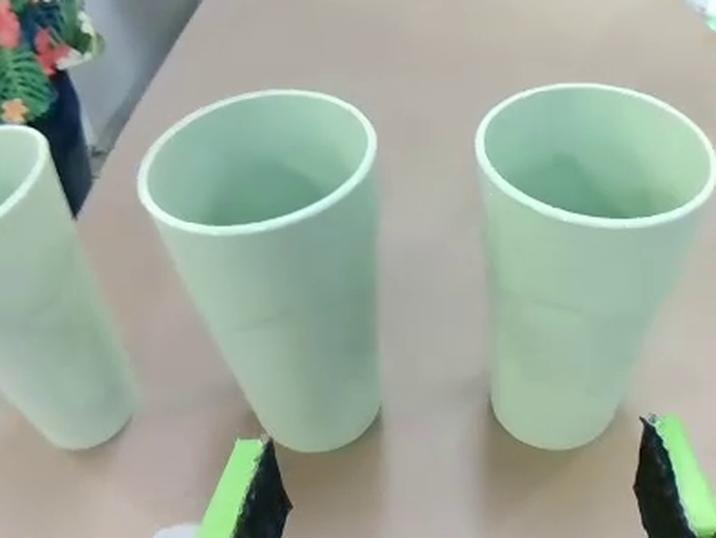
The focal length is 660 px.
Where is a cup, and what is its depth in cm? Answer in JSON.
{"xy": [598, 177], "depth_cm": 28.1}
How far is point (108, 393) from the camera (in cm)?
31.7
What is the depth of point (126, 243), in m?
0.447
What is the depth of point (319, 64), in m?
0.620
